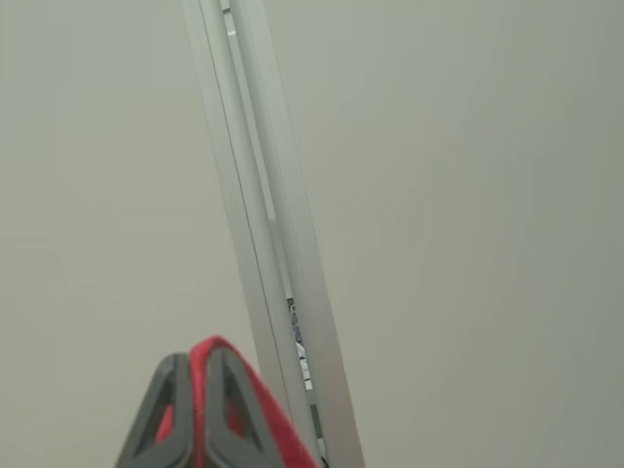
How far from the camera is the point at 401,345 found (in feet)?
1.525

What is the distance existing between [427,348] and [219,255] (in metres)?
0.186

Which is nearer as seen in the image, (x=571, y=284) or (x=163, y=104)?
(x=571, y=284)

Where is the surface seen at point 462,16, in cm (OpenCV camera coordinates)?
(10.8, -16.0, 47.4)

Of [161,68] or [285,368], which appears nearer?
[285,368]

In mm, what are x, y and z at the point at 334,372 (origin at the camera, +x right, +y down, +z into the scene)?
(18, 113, 463)

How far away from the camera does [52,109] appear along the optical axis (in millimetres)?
517

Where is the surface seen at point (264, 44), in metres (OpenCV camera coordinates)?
(-0.042, -0.156, 0.495)

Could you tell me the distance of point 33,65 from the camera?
0.523m

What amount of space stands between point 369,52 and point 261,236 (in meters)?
0.166

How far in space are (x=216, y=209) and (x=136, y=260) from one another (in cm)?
8.8

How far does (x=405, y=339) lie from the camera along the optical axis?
46.4cm

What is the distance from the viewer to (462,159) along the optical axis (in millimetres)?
466

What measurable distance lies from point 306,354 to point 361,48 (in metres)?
0.248

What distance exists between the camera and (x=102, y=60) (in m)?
0.514

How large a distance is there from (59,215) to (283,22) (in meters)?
0.262

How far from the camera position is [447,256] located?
0.463 metres

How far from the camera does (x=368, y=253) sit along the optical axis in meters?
0.471

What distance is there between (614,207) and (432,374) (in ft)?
0.566

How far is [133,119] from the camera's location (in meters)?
0.506

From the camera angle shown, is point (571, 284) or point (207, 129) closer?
point (571, 284)
